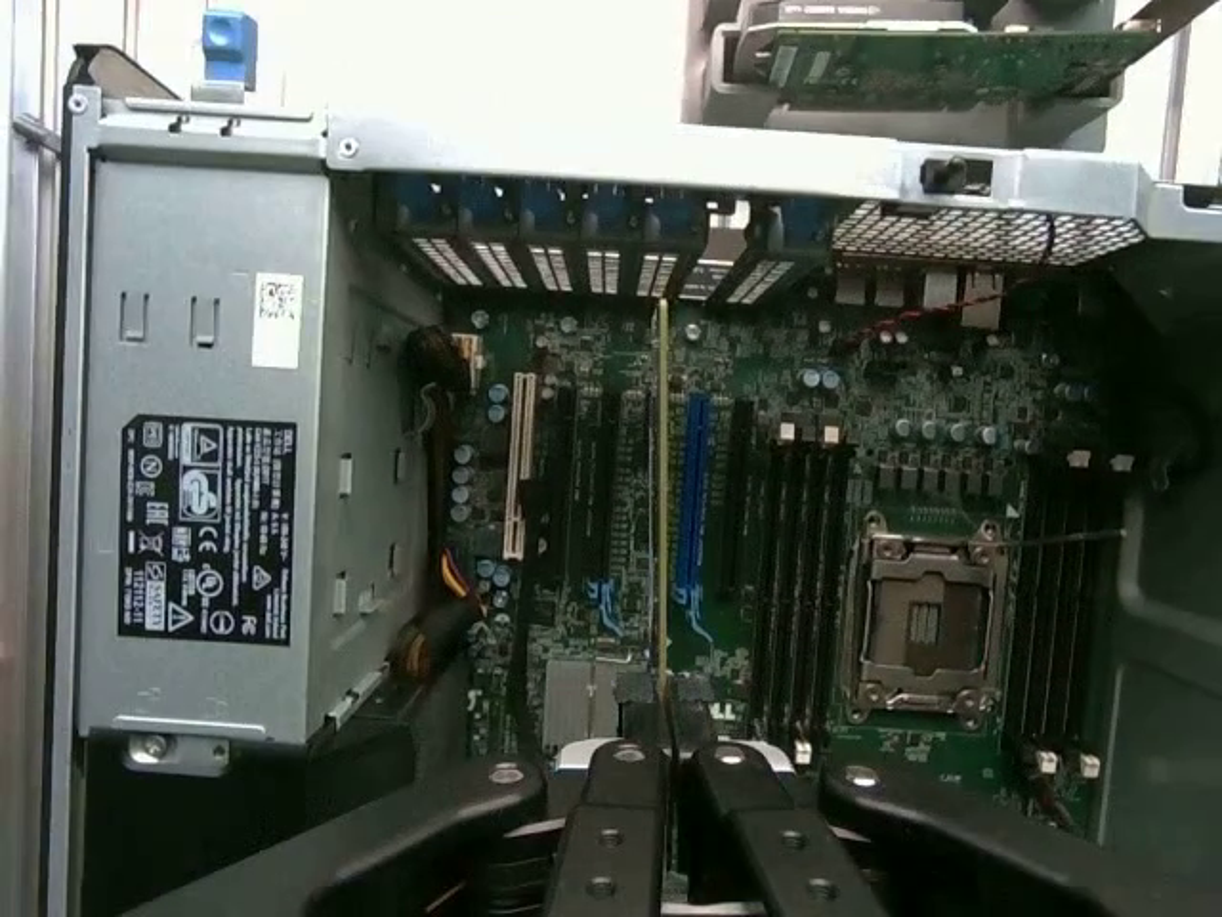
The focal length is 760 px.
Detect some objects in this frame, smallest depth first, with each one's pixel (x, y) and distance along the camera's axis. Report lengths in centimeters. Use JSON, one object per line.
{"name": "blue plastic part", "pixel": [228, 37], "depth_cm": 20.7}
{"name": "blue plastic part", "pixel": [806, 222], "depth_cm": 23.8}
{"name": "blue plastic part", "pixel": [478, 197], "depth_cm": 23.8}
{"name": "blue plastic part", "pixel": [545, 203], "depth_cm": 23.9}
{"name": "blue plastic part", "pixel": [608, 214], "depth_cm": 24.0}
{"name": "blue plastic part", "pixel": [676, 214], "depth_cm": 24.1}
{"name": "blue plastic part", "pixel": [421, 199], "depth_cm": 24.1}
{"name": "blue plastic part", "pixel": [602, 593], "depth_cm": 34.6}
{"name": "blue plastic part", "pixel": [699, 419], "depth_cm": 34.8}

